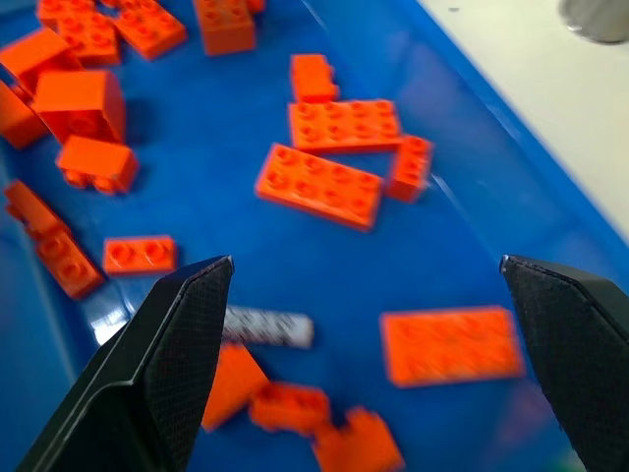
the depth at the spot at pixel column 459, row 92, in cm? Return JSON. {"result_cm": 19.0}
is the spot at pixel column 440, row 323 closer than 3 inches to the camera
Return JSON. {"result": false}
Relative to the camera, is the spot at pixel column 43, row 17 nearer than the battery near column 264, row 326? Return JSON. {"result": false}
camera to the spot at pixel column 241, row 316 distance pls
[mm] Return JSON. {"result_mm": 171}
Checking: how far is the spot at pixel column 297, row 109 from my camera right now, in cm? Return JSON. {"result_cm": 21.9}
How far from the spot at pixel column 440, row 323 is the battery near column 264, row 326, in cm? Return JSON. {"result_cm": 7.9}
